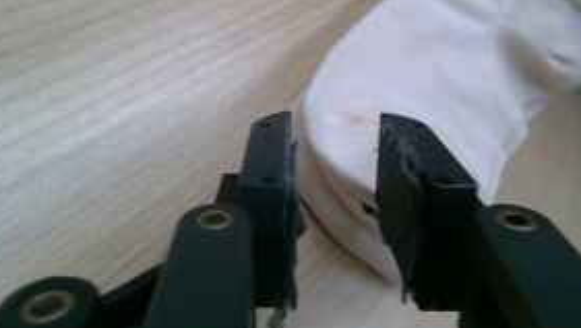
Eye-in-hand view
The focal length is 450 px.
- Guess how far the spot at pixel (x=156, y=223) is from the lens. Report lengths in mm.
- Estimated at 110mm.
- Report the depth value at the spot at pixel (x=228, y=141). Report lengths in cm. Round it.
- Its depth is about 13cm.
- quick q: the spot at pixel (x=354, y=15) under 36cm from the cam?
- Yes
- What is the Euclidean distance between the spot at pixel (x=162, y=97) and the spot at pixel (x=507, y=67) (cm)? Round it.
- I get 14cm.
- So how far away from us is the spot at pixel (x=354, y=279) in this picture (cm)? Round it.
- Its depth is about 13cm.
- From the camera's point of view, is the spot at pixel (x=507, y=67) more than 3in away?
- Yes
